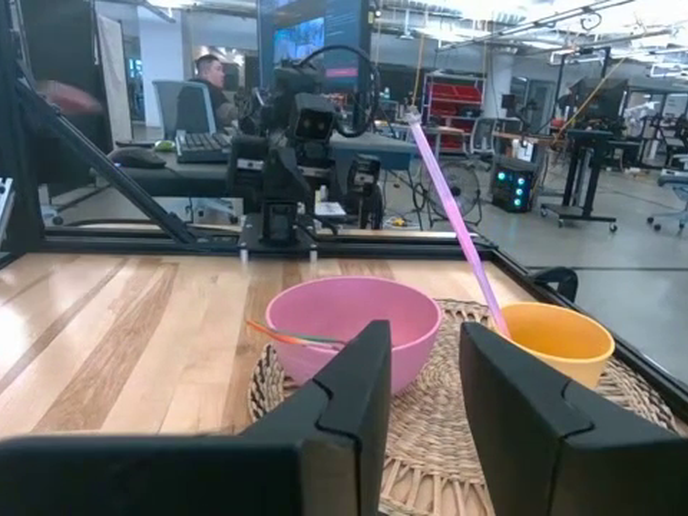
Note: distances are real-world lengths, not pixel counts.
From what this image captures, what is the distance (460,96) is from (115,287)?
5.412 meters

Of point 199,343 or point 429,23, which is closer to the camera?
point 199,343

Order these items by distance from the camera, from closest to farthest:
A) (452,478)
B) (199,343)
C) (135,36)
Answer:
(452,478) < (199,343) < (135,36)

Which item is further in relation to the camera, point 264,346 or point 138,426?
point 264,346

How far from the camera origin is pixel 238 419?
38.0 cm

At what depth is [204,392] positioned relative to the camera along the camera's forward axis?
0.416 metres

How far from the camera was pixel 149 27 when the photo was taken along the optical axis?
4.889 metres

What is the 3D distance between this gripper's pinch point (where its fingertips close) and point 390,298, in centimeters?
35.2

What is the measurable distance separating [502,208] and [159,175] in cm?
463.0

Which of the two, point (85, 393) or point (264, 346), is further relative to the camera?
point (264, 346)

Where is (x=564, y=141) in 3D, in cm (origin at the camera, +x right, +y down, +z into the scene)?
(224.4, -119.1, 456.0)

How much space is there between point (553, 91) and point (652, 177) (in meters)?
1.729

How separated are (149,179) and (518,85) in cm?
533.9

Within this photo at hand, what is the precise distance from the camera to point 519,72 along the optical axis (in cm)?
542.3

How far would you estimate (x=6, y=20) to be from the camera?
24.75 inches

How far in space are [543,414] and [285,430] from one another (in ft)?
0.114

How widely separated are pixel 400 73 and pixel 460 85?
2.381 feet

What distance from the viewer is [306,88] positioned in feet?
1.965

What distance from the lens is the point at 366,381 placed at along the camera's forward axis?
0.242ft

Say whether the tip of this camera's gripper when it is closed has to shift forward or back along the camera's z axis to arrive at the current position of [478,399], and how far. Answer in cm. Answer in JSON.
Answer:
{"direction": "back", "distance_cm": 2.0}

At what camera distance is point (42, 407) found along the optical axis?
388 millimetres

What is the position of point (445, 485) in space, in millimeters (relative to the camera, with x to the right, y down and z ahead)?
(70, 157, 315)

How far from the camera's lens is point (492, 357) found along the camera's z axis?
82 millimetres

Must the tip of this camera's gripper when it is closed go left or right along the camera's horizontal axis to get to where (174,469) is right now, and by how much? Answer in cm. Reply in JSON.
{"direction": "left", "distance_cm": 3.3}

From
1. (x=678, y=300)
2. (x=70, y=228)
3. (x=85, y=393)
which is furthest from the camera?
(x=678, y=300)

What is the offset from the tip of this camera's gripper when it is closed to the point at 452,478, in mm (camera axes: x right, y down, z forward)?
(56, 135, 211)

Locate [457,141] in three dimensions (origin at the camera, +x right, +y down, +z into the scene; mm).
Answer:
(1364, -1391, 5452)
